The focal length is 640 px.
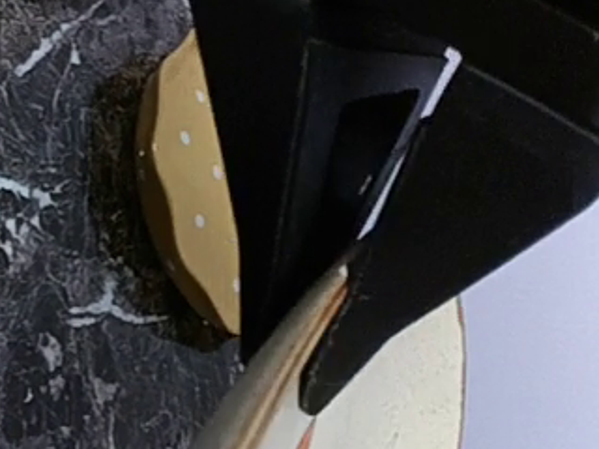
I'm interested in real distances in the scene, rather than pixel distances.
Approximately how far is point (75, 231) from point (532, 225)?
238 mm

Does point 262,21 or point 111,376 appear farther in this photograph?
point 111,376

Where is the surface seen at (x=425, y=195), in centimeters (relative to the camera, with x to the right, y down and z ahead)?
(1.6, -0.4, 7.9)

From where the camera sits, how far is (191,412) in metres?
0.328

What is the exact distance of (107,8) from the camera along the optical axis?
0.322 m

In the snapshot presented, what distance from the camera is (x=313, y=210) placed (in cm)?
10.3

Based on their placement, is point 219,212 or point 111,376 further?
point 219,212

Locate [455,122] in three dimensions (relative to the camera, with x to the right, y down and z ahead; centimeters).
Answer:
(1.8, -1.2, 7.1)

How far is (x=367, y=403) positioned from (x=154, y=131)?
196mm

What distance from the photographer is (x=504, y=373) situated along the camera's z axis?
0.553 meters

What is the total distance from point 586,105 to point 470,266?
0.087 feet

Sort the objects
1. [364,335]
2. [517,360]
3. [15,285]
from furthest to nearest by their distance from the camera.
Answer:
[517,360] → [15,285] → [364,335]

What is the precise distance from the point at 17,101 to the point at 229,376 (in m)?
0.199

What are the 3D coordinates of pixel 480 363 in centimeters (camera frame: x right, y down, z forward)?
(16.7, 12.2, 56.3)

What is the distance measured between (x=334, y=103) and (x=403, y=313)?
0.032m

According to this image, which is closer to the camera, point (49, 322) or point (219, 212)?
point (49, 322)

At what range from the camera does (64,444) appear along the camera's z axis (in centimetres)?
24.4

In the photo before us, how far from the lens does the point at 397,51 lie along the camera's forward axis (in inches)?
4.05

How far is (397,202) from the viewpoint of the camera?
8.1 centimetres

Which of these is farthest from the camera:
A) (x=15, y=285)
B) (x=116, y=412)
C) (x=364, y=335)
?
(x=116, y=412)

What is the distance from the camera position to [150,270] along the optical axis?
0.317m

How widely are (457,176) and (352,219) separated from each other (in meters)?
0.045

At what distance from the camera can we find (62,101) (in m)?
0.281
